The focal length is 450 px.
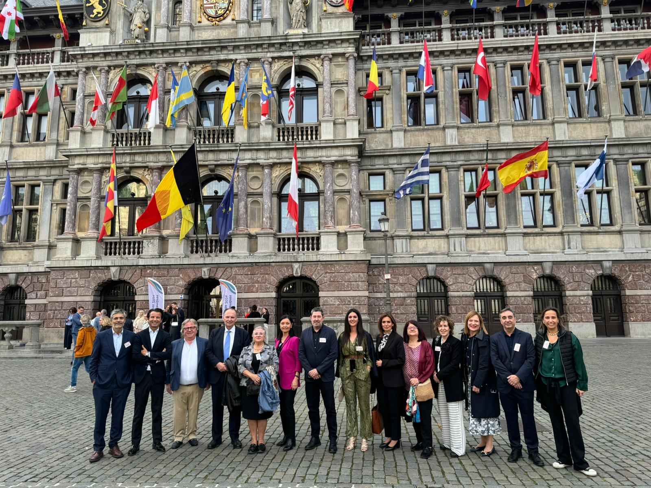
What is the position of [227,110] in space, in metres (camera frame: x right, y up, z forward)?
(-4.52, 6.15, 20.75)

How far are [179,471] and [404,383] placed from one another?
129 inches

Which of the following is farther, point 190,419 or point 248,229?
point 248,229

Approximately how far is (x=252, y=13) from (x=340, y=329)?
17521 millimetres

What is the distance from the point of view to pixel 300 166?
22.0m

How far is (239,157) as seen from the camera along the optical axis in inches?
860

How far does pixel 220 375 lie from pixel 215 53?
20066mm

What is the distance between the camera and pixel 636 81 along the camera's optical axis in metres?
22.8

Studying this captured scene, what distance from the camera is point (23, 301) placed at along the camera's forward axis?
2380 centimetres

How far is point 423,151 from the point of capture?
22.9 meters

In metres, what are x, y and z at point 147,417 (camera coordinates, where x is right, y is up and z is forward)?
(-3.47, -3.39, 8.80)

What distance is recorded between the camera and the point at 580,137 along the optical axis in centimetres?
2245

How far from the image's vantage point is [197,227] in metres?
22.0

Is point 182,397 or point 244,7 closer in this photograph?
point 182,397

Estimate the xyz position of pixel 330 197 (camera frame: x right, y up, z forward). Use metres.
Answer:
(0.24, 2.19, 21.34)

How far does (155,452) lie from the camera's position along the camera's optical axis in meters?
6.71

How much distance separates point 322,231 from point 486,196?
324 inches

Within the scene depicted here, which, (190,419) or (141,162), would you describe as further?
(141,162)

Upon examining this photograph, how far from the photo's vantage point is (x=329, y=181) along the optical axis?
21.5 metres

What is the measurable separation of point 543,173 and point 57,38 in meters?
27.4

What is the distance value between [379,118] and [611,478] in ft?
68.1
